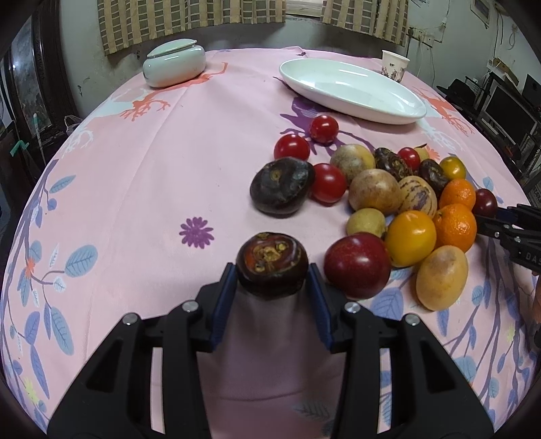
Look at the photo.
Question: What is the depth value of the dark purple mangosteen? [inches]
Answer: 4

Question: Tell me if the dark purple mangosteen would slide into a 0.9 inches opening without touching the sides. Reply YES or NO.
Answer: NO

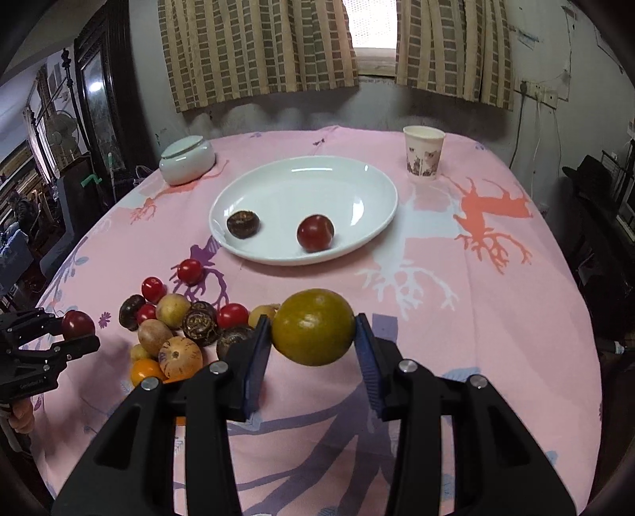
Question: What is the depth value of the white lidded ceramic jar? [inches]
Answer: 17

